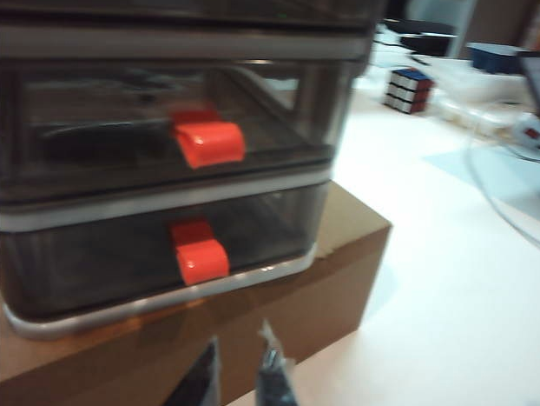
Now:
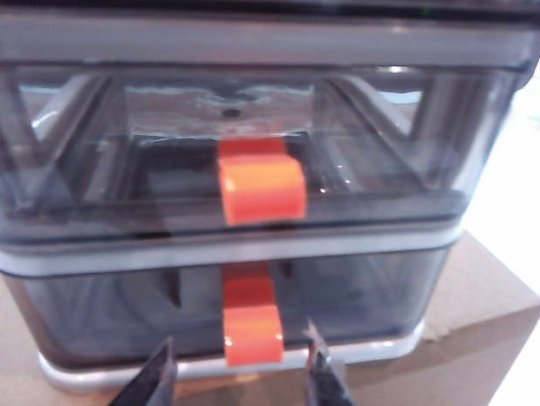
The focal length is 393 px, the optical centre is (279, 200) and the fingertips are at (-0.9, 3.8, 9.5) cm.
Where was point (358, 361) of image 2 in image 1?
[275, 277]
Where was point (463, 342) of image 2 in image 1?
[343, 257]
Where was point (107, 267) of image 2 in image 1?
[88, 218]
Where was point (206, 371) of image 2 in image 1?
[163, 302]
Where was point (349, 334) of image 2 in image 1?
[266, 258]
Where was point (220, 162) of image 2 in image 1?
[176, 127]
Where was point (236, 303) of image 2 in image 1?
[185, 241]
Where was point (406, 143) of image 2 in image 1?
[292, 115]
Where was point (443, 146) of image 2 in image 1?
[315, 115]
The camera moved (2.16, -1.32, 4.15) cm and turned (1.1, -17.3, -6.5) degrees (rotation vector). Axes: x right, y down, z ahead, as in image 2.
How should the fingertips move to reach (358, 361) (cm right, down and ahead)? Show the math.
Match in image 1: (275, 277)
Lens distortion: small
Without the rotation = (275, 277) rotated by (-1.1, 17.3, 6.5) degrees = (387, 294)
Shift in y = 294 - 361 = -67 px
Pixels from centre = 294 - 200 = 94 px
Depth = (focal length * move down - pixels from centre * move ahead) / shift = (393 * (-1.32) - 94 * 4.15) / (-67) = (-518.76 - 390.1) / (-67) = -908.86 / (-67) = 13.6 cm
Right of the camera = (x - centre x) * depth / focal length = (358 - 279) * 13.6 / 393 = 2.7 cm
Down from the camera = (y - centre y) * depth / focal length = (361 - 200) * 13.6 / 393 = 5.6 cm
From the fingertips = (right, down, depth) - fingertips = (2.7, 5.6, 13.6) - (-0.9, 3.8, 9.5) = (3.6, 1.8, 4.1) cm
Would the fingertips close on that exact spot? no
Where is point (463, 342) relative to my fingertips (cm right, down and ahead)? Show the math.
Match in image 1: (343, 257)
Lens distortion: small
Without the rotation = (343, 257) rotated by (-1.1, 17.3, 6.5) degrees = (467, 286)
Shift in y = 286 - 342 = -56 px
Pixels from centre = 286 - 200 = 86 px
Depth = (focal length * move down - pixels from centre * move ahead) / shift = (393 * (-1.32) - 86 * 4.15) / (-56) = (-518.76 - 356.9) / (-56) = -875.66 / (-56) = 15.6 cm
Right of the camera = (x - centre x) * depth / focal length = (463 - 279) * 15.6 / 393 = 7.3 cm
Down from the camera = (y - centre y) * depth / focal length = (342 - 200) * 15.6 / 393 = 5.6 cm
From the fingertips = (right, down, depth) - fingertips = (7.3, 5.6, 15.6) - (-0.9, 3.8, 9.5) = (8.2, 1.8, 6.1) cm
Would the fingertips close on that exact spot? no
